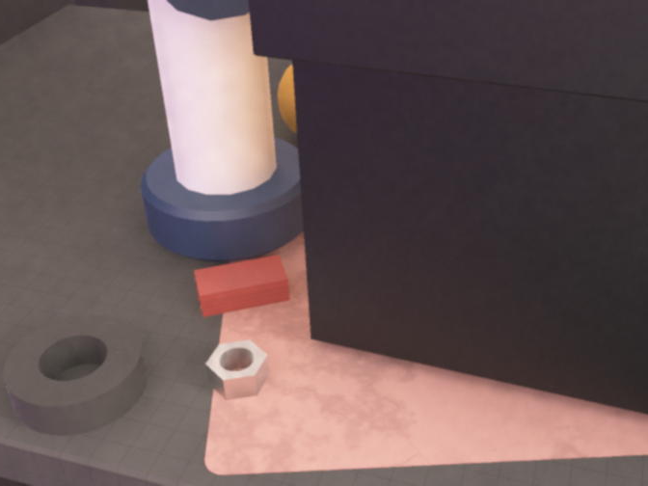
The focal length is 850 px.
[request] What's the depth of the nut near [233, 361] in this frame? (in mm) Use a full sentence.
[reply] The z-distance from the camera to the nut near [233, 361] is 419 millimetres.
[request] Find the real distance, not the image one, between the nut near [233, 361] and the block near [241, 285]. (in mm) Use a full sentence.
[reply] The Euclidean distance from the nut near [233, 361] to the block near [241, 285] measures 49 millimetres.
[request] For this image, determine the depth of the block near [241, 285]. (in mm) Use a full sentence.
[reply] The block near [241, 285] is at a depth of 454 millimetres.
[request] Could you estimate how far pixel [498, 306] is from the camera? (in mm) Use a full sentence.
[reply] Pixel [498, 306] has a depth from the camera of 371 millimetres.
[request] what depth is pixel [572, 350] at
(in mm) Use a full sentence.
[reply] The distance from the camera to pixel [572, 350] is 370 millimetres.
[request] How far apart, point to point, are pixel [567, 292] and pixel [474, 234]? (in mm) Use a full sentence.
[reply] The distance of pixel [567, 292] from pixel [474, 234] is about 46 millimetres.
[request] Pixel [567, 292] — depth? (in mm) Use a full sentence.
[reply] The camera depth at pixel [567, 292] is 354 millimetres.
